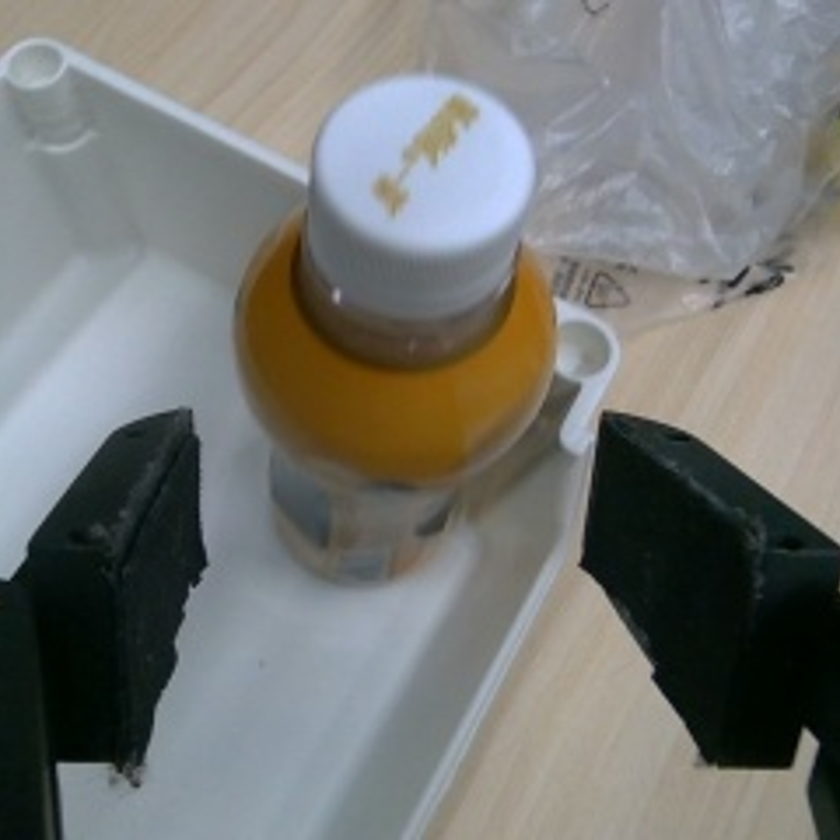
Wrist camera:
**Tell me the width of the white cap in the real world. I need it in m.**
0.027

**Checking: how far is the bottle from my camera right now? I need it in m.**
0.102

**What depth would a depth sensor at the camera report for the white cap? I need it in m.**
0.097

